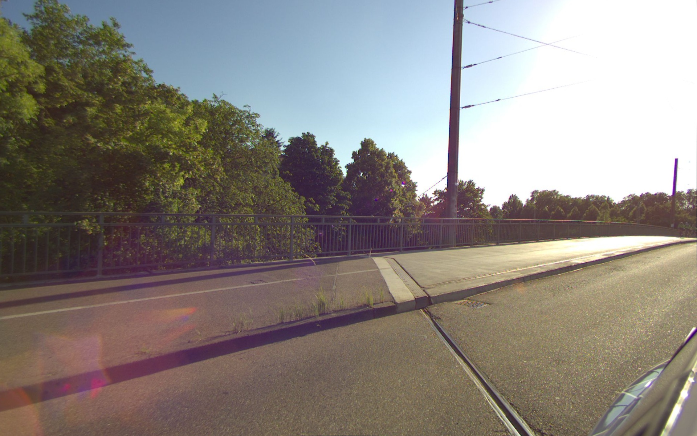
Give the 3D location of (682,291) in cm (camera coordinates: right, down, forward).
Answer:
(715, 158, 761)

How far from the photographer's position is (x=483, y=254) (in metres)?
12.3

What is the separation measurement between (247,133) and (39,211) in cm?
860

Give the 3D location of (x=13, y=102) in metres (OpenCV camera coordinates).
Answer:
(-8.47, -2.74, 9.25)

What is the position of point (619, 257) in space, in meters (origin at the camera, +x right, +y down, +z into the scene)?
(10.82, 1.65, 14.14)

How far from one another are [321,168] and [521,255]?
25847 millimetres

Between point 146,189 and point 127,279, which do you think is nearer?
point 127,279

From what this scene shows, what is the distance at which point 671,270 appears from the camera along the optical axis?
10867mm

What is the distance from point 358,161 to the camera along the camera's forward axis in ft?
151

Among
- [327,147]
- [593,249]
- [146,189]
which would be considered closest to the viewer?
[146,189]

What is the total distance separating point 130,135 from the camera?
835 centimetres

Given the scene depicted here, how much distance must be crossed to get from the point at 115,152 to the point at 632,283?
1244 centimetres

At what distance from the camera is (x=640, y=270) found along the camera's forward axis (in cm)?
1067

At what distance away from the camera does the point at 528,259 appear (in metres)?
11.4

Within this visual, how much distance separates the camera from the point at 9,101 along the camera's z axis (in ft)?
30.2

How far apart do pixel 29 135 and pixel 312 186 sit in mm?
29762

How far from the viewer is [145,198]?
29.8ft

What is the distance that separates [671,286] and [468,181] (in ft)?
167

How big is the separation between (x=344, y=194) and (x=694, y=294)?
31.4 metres

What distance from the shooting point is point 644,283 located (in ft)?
28.3

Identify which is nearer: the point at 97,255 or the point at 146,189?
the point at 97,255

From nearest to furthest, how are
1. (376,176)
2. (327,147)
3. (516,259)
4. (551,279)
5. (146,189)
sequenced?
(146,189) < (551,279) < (516,259) < (327,147) < (376,176)

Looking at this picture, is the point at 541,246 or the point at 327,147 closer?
the point at 541,246
